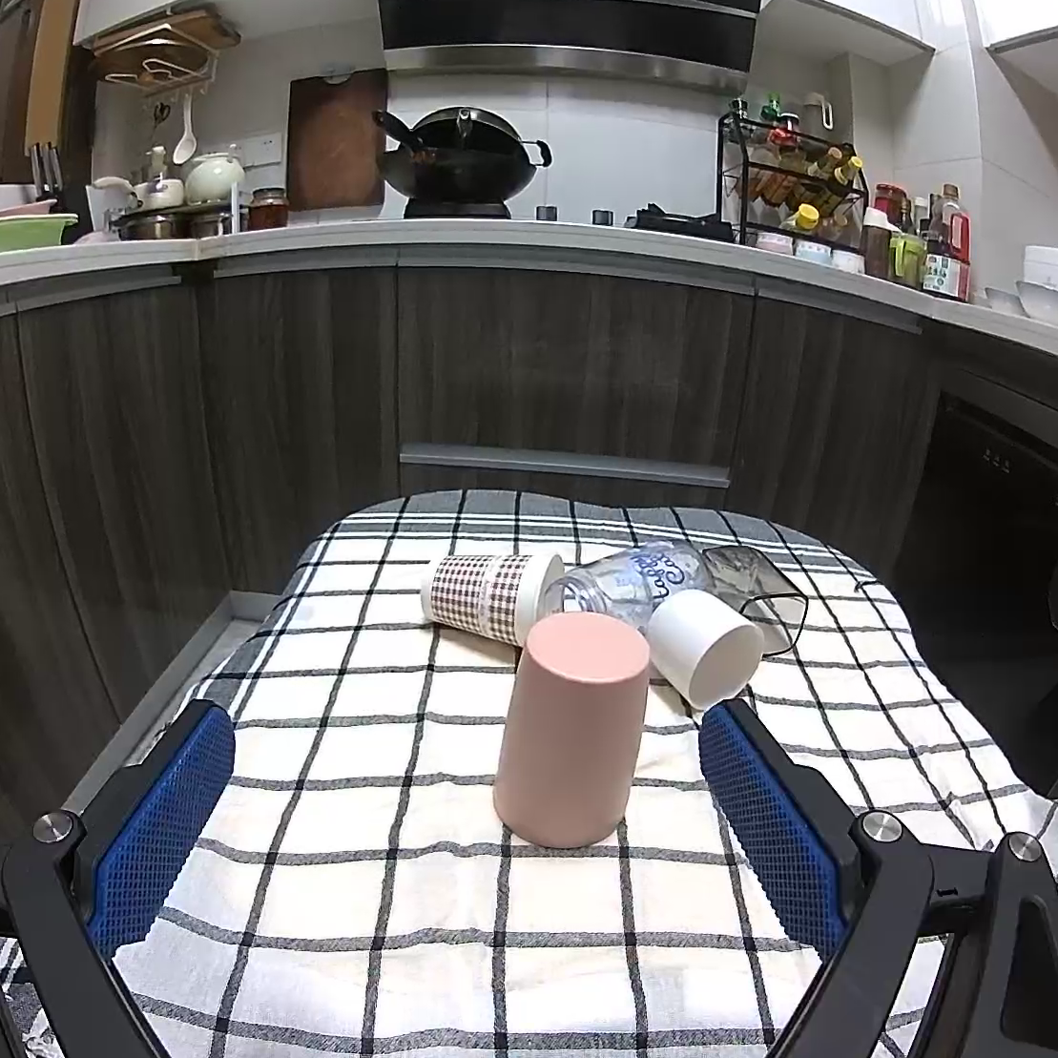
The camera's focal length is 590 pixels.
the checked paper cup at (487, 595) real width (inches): 2.4
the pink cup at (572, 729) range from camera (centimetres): 23.7
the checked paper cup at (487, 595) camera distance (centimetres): 40.0
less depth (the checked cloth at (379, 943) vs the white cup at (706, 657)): checked cloth
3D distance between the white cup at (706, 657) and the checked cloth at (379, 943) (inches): 9.8
